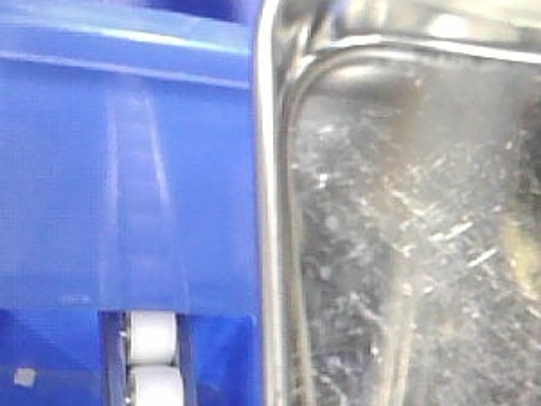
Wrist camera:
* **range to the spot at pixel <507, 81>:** 7 inches
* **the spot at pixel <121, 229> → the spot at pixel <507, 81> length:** 9 inches
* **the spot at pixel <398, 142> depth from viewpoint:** 7 inches
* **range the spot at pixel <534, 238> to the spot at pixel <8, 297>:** 11 inches
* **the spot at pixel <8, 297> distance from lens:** 16 inches
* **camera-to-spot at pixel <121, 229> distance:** 15 inches
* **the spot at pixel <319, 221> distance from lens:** 6 inches
